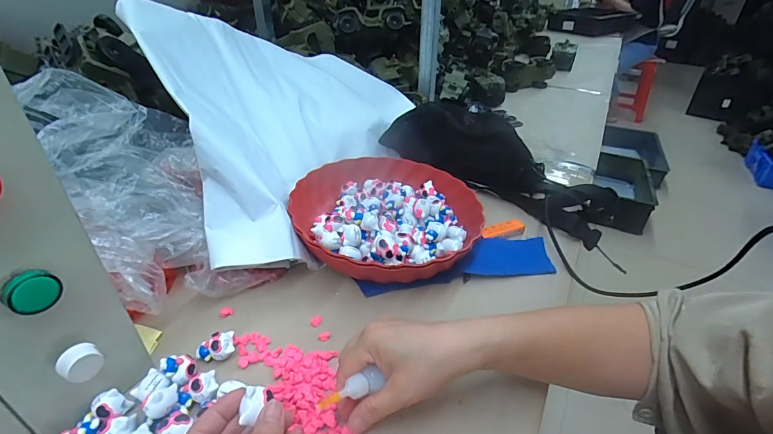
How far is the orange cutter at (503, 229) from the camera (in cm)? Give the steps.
Opposite edges: (481, 236), (525, 226)
Actual size across the view ≈ 6.1 cm
Size in pixels = √((525 − 481)² + (236 − 226)²) = 45 px
Focal length ≈ 390 px
Distance = focal length × actual size / size in pixels = 390 × 6.1 / 45 = 52.9 cm
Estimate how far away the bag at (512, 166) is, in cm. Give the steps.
Opposite edges: (408, 110), (612, 211)
Actual size across the view ≈ 36.3 cm
Size in pixels = √((612 − 408)² + (211 − 110)²) = 228 px
Distance = focal length × actual size / size in pixels = 390 × 36.3 / 228 = 62.1 cm
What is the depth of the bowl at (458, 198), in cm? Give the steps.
Opposite edges: (289, 216), (485, 216)
Actual size across the view ≈ 25.7 cm
Size in pixels = 485 − 289 = 196 px
Distance = focal length × actual size / size in pixels = 390 × 25.7 / 196 = 51.1 cm
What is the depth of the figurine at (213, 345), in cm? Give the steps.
Opposite edges: (196, 350), (235, 349)
Actual size across the view ≈ 3.7 cm
Size in pixels = √((235 − 196)² + (350 − 349)²) = 39 px
Distance = focal length × actual size / size in pixels = 390 × 3.7 / 39 = 37.0 cm
